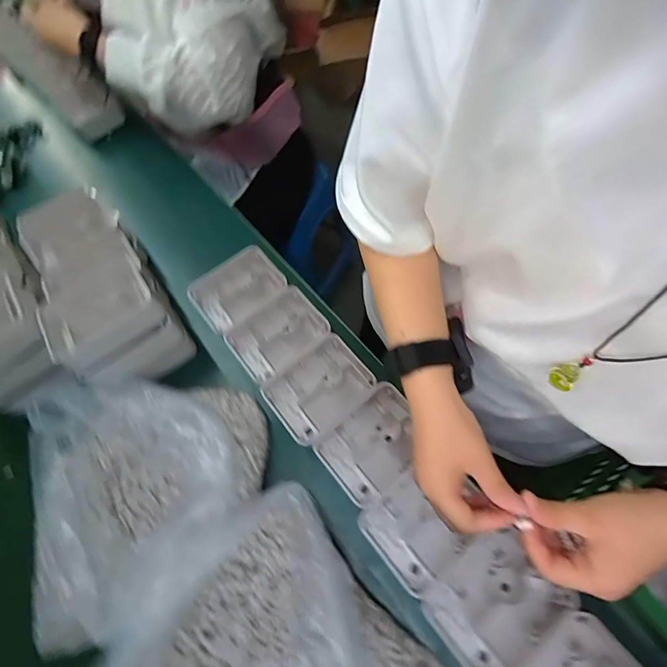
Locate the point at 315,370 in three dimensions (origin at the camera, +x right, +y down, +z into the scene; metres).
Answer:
(-0.026, 0.053, 0.533)

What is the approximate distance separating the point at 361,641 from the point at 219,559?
0.491 ft

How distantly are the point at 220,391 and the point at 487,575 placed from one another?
0.378 metres

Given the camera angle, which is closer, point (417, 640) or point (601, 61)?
point (601, 61)

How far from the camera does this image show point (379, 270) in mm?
309

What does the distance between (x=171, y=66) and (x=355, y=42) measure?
4.740 feet

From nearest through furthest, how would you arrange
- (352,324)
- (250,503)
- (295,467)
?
(250,503)
(295,467)
(352,324)

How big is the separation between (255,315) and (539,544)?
0.418m

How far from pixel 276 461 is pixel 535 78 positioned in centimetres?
46.3

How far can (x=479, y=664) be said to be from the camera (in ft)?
1.225

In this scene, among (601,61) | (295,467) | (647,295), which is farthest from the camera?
(295,467)

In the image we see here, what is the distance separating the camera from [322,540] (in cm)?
38.8

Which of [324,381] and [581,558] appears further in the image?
[324,381]

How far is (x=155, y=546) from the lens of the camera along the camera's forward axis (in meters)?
0.386

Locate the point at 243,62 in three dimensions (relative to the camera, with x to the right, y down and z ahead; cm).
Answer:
(-14.9, -44.9, 62.5)

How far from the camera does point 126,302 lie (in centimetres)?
45.0

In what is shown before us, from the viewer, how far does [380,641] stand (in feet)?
1.158

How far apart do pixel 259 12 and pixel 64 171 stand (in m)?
0.499

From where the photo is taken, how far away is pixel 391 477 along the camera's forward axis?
44.5 centimetres

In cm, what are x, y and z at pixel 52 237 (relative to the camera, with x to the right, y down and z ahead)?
(-41.5, -14.2, 55.7)

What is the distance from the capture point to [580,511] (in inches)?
10.86

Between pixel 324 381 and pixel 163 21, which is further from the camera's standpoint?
pixel 163 21

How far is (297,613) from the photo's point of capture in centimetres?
34.4
